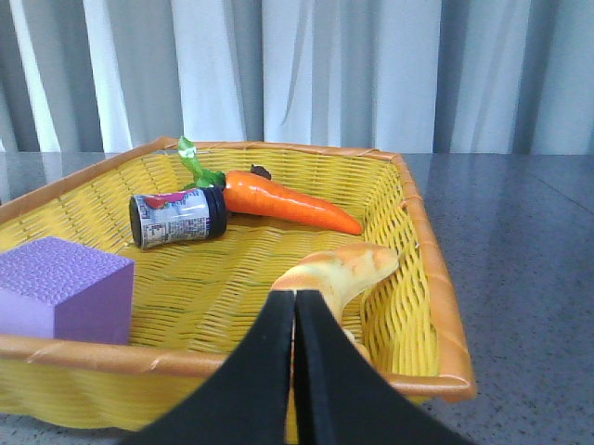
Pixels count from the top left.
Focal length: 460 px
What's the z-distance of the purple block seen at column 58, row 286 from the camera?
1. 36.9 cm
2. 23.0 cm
2
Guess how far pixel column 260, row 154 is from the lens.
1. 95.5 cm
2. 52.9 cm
2
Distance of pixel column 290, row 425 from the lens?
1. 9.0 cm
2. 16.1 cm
2
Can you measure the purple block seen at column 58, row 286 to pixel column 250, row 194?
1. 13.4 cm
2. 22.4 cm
2
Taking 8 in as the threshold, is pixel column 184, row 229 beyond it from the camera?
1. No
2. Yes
2
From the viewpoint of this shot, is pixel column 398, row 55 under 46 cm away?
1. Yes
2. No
2
